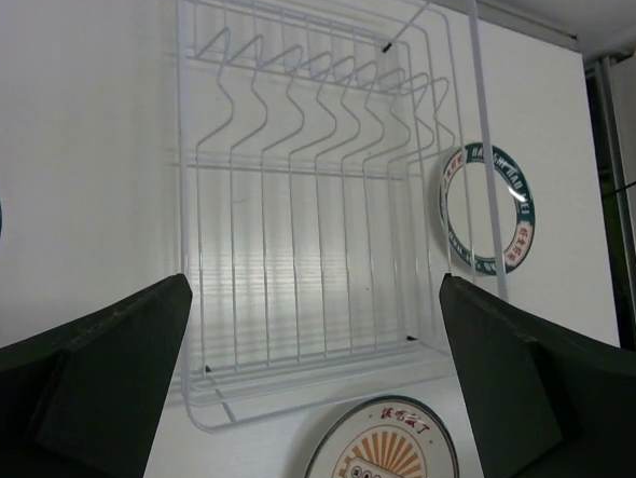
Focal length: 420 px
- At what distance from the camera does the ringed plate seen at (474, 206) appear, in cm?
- 56.8 cm
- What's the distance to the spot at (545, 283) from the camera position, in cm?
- 61.5 cm
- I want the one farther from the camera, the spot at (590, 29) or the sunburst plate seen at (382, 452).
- The spot at (590, 29)
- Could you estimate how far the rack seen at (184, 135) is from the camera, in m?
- 0.406 m
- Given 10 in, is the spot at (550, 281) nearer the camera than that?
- No
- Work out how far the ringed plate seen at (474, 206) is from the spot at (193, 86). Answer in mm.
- 384 mm
